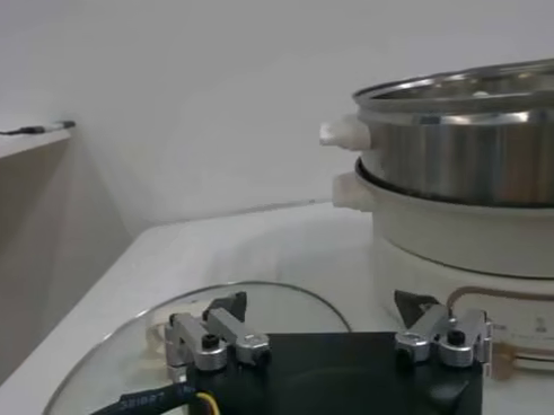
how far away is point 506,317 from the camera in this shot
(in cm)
26
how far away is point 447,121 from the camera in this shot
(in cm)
24
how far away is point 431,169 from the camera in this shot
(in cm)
26
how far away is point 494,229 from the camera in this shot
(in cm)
24
